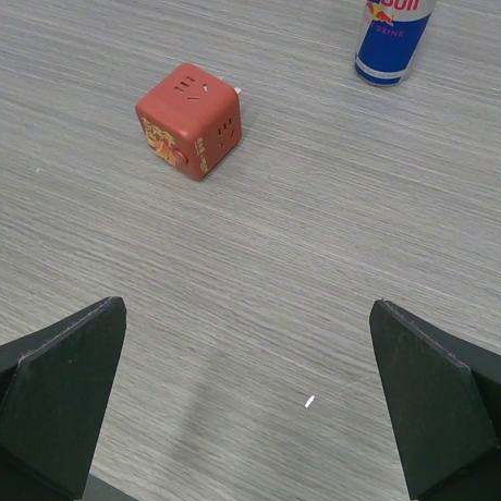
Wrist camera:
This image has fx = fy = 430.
the reddish-brown cube at (188, 120) left/right of gripper: left
end effector lateral offset to the Red Bull can at (392, 39): right by 110 millimeters
depth to the Red Bull can at (392, 39): 330 millimeters
jaw tips to the reddish-brown cube at (188, 120) forward along the tool axis: 183 millimeters
